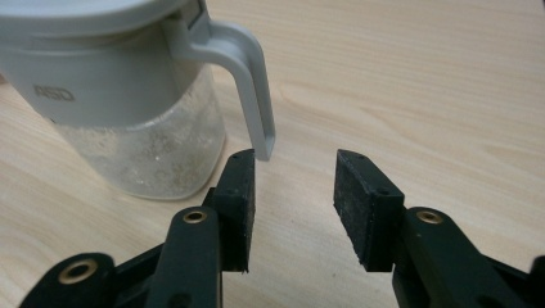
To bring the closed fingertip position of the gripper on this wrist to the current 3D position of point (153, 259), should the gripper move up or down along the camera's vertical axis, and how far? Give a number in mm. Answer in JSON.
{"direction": "down", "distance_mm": 18}

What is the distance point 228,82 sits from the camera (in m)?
0.24

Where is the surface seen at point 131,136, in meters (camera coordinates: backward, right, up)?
(-0.129, -0.065, 0.008)

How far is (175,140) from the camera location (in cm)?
14.3

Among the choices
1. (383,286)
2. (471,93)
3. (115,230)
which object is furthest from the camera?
(471,93)

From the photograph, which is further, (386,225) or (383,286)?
(383,286)

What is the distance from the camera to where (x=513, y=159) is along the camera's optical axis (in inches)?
7.19

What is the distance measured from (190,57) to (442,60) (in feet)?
0.78

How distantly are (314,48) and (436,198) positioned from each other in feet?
0.58

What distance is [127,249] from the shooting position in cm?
15.5

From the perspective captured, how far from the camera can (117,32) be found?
92 millimetres

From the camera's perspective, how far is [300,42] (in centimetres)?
28.0

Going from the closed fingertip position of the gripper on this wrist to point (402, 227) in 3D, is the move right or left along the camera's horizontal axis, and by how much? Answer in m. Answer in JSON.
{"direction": "right", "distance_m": 0.024}

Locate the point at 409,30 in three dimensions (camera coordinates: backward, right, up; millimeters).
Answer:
(-289, 143, 129)

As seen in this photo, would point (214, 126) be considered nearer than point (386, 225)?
No

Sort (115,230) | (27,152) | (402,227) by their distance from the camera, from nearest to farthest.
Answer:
(402,227) < (115,230) < (27,152)

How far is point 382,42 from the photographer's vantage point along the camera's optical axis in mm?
275

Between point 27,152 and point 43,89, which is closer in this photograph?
point 43,89

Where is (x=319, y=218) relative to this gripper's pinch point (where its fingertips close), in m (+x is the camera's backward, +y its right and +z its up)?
(-0.050, 0.019, -0.031)

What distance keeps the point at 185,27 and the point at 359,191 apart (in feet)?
0.29

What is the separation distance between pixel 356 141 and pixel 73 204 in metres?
0.19

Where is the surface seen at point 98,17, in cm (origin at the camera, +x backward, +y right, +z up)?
(-8.6, -5.4, 4.2)

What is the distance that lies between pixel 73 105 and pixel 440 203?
7.64 inches

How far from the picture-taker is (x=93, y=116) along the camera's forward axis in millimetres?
116

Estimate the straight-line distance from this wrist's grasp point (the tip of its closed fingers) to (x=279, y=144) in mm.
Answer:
87

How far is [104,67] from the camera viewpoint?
0.10 meters

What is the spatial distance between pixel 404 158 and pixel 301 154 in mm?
69
